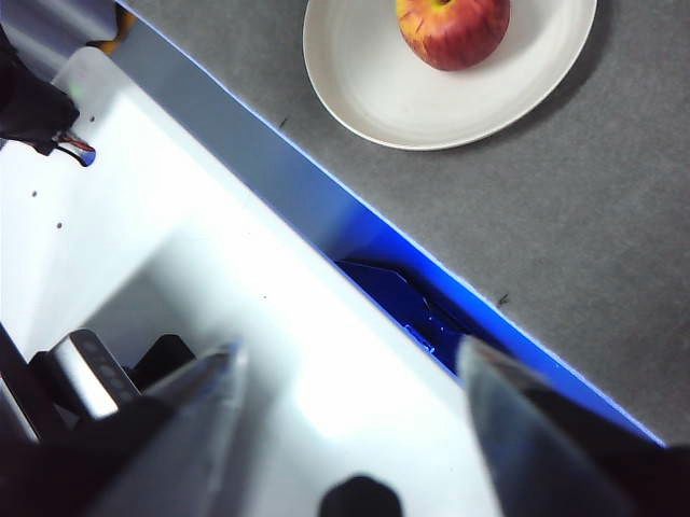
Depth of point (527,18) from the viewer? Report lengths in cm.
Roughly 33.6 cm.
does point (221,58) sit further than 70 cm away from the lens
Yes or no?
no
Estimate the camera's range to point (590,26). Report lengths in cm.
Looks like 30.1 cm.
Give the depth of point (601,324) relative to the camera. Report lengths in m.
It's 0.293 m away.
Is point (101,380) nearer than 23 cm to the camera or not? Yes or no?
no
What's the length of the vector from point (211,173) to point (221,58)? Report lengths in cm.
It comes to 10.4 cm.
